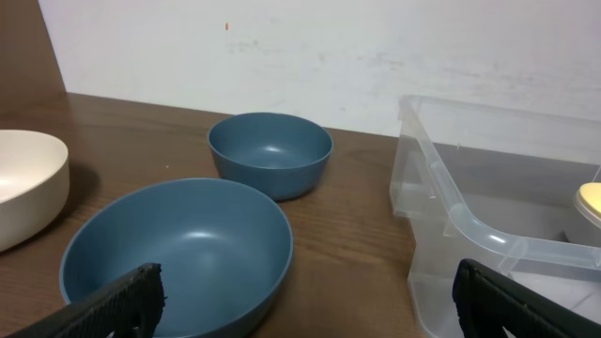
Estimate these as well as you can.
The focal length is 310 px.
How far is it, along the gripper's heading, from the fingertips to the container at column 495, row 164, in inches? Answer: 12.2
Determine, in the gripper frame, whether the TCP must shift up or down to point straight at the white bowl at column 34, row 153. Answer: down
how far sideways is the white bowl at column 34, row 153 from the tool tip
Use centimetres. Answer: left: 30.8
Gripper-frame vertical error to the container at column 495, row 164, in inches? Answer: down: 4.2
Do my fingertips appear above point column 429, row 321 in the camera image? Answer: yes
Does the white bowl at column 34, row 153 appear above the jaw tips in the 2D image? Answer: yes
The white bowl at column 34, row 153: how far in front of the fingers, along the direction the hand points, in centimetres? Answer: 24.8
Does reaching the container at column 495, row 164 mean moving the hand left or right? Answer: right
